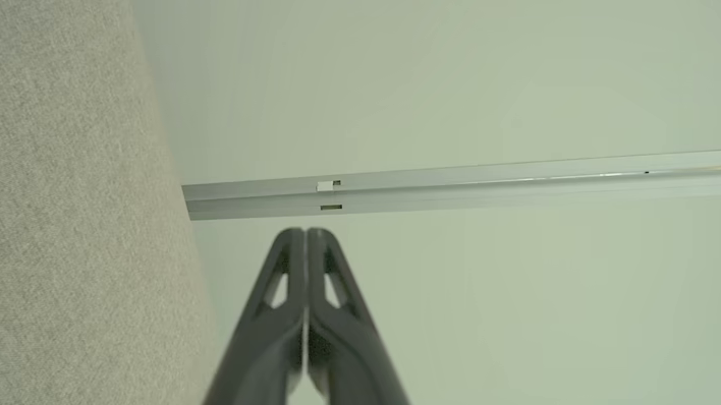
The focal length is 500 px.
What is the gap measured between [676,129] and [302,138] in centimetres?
50.2

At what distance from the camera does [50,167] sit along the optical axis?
216 millimetres

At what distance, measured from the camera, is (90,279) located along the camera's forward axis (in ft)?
0.80

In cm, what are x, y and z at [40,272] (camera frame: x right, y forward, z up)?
(-14.4, 20.3, -3.1)

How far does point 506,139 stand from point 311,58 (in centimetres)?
29.5

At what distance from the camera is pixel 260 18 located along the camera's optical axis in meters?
0.64

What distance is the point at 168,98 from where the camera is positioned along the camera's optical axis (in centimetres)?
67.8

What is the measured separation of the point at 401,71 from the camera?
67.9 cm

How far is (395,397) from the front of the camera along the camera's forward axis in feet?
0.20

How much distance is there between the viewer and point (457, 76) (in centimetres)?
68.5

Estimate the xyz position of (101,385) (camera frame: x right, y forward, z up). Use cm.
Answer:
(-14.0, 24.8, -10.0)

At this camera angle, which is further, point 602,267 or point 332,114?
point 602,267

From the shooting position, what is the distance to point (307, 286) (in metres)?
0.08

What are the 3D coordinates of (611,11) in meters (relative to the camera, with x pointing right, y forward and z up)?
(0.302, 0.648, 0.232)

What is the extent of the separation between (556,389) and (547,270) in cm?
28.0

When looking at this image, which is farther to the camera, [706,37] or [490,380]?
[490,380]

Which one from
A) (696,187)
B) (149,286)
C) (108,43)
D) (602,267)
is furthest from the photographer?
(602,267)

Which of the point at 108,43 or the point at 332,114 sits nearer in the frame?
the point at 108,43

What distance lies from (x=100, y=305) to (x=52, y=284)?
0.150 feet

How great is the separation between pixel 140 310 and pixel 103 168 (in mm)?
98

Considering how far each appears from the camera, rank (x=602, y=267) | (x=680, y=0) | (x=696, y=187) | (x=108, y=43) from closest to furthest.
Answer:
1. (x=108, y=43)
2. (x=680, y=0)
3. (x=696, y=187)
4. (x=602, y=267)

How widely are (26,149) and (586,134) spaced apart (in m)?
0.70

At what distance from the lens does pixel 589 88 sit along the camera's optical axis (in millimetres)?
694
